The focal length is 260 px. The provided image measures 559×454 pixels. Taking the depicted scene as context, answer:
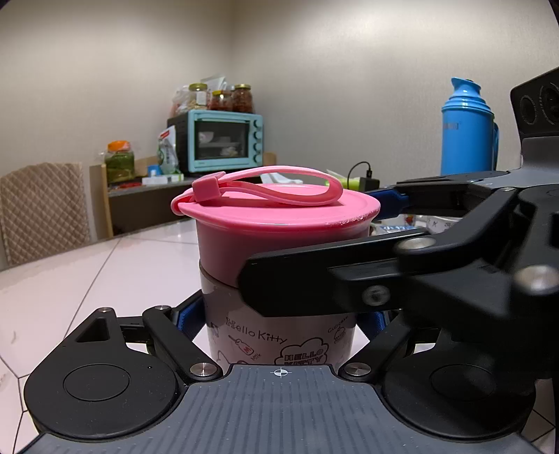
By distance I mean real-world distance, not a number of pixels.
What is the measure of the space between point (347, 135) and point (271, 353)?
3.664 ft

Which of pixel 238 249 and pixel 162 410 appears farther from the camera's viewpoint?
pixel 238 249

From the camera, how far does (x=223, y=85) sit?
3.975 feet

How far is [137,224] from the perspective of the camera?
111.1cm

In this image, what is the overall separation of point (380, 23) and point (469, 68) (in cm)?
43.0

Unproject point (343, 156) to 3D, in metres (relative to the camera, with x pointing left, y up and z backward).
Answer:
(-0.278, 0.325, -1.101)

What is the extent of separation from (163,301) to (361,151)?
3.281 ft

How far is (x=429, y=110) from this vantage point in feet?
2.671

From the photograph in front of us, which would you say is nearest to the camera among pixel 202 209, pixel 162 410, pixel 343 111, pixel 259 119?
pixel 162 410

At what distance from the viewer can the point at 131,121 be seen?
1064 mm

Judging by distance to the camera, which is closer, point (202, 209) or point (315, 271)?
point (315, 271)

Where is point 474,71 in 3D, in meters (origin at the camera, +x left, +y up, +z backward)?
(-0.733, 0.603, -0.643)

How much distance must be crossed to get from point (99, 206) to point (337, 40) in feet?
4.168

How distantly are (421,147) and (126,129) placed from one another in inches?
52.16

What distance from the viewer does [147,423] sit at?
41 mm

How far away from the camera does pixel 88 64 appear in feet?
2.619

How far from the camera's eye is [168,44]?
1072 millimetres

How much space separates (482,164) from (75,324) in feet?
2.219

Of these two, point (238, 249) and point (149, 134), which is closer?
point (238, 249)

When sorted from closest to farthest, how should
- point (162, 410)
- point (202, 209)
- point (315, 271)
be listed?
point (162, 410), point (315, 271), point (202, 209)

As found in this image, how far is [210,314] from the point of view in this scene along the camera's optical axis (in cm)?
10.7

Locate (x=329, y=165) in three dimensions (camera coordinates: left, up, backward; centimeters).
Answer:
(-22.1, 29.7, -115.9)

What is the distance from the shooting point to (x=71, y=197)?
2.675 ft
